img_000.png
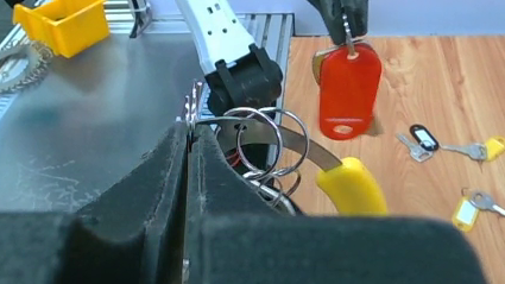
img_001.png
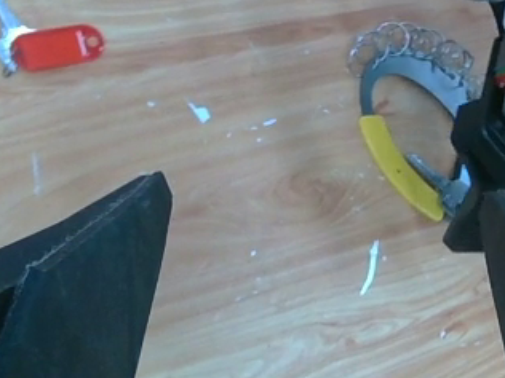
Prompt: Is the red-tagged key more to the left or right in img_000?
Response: Right

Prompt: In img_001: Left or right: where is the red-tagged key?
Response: Left

